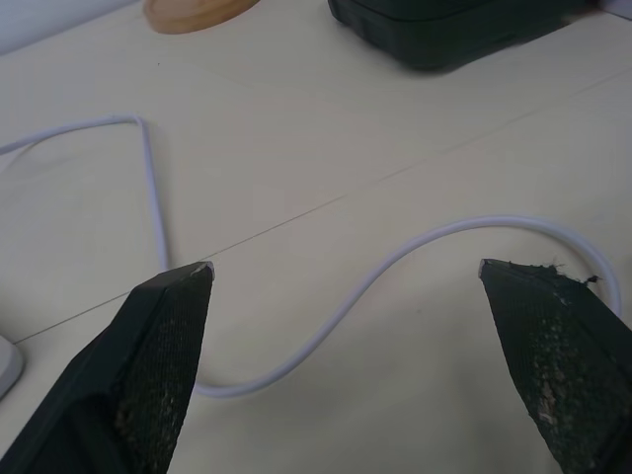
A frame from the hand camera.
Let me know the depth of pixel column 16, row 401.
about 162 mm

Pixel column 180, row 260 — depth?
about 186 mm

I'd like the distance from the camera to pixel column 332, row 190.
about 187 mm

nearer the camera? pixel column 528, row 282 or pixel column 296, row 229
pixel column 528, row 282

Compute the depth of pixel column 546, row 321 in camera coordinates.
about 73 mm

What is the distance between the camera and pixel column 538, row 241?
about 144 mm

